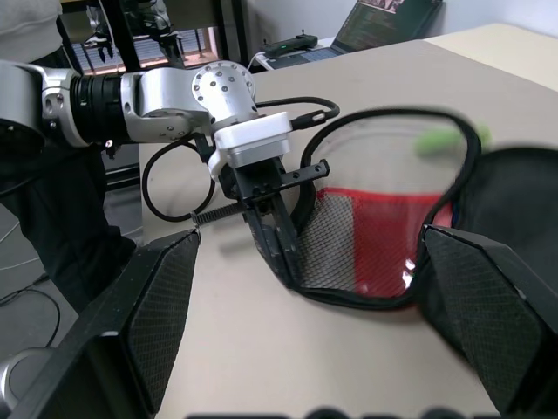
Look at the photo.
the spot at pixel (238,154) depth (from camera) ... 26.0 cm
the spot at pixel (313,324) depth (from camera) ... 25.1 cm
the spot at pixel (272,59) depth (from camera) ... 109.3 cm
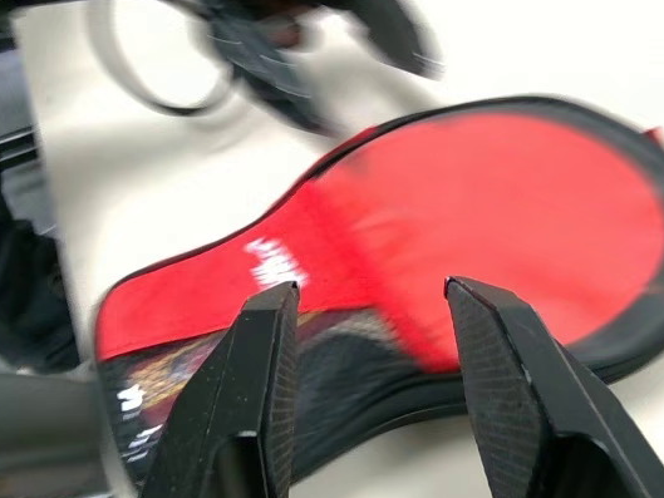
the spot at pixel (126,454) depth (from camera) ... 17.9 cm
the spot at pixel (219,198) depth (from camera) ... 27.8 cm
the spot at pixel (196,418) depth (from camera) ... 6.2 cm
